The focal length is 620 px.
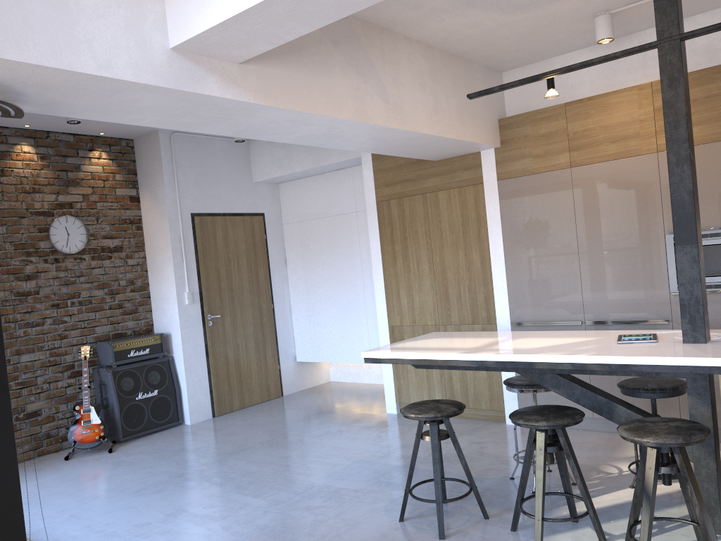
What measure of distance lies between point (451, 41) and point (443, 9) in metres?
0.59

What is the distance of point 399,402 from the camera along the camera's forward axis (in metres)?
5.90

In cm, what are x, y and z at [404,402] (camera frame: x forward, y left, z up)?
(579, -41, -114)

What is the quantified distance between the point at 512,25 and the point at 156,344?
4.35 meters

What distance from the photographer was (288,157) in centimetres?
669

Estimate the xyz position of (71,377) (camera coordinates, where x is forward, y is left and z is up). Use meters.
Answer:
(5.83, 2.70, -0.91)

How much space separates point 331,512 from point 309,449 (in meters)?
1.34

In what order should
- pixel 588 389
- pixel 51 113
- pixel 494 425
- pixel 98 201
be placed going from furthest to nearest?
1. pixel 98 201
2. pixel 494 425
3. pixel 588 389
4. pixel 51 113

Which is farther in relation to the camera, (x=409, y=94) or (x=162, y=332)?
(x=162, y=332)

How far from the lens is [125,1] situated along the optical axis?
2.49 m

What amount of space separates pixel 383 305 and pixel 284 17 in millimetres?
3674

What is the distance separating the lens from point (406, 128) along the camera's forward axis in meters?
3.97

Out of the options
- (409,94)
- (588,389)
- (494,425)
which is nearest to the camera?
(588,389)

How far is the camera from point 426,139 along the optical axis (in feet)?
14.3

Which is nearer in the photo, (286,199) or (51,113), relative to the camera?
(51,113)

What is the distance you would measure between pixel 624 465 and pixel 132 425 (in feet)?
14.0

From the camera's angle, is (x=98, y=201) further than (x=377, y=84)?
Yes

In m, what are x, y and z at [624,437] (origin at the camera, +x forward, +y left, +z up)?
(2.59, -1.10, -0.65)

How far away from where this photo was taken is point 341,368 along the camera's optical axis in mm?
7740

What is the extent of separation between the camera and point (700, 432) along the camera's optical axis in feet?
8.23

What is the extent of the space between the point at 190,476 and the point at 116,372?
171 centimetres

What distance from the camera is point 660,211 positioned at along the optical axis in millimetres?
4276

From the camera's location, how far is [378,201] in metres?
5.80
